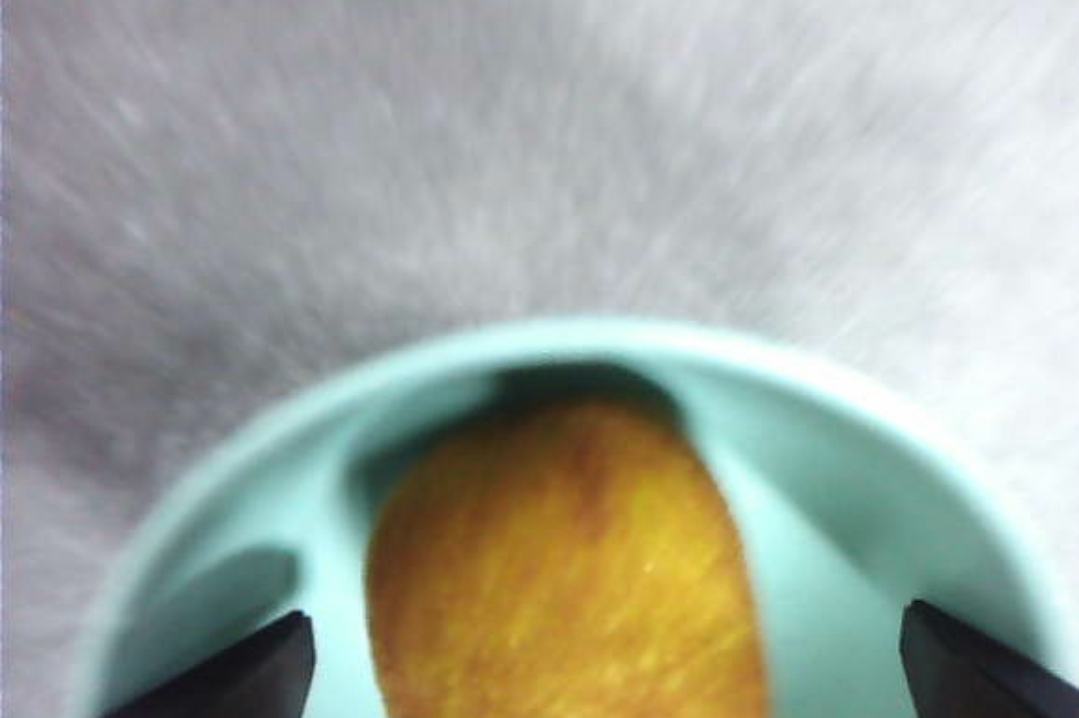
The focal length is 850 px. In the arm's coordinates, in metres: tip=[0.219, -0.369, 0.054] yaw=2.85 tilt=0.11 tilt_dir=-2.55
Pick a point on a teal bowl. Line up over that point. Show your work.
Teal bowl: at (865, 517)
Spot straight below the gripper: (618, 629)
Error right in the picture ≈ 0.048 m
Error up in the picture ≈ 0.004 m
Picture right, in the arm's axes = (cos(yaw), sin(yaw)) = (cos(2.85), sin(2.85)) = (-0.958, 0.287)
Picture up, in the arm's axes = (-sin(yaw), cos(yaw)) = (-0.287, -0.958)
Move = error right × picture right + error up × picture up = 0.048 × (-0.958, 0.287) + 0.004 × (-0.287, -0.958) = (-0.047, 0.010) m
Target = tip + move = (0.219, -0.369) + (-0.047, 0.010) = (0.172, -0.359) m
Length of the move = √((-0.047)² + 0.010²) = 0.048 m
Lined up to begin with (within 0.02 m)? 0.048 ≥ 0.02, so no
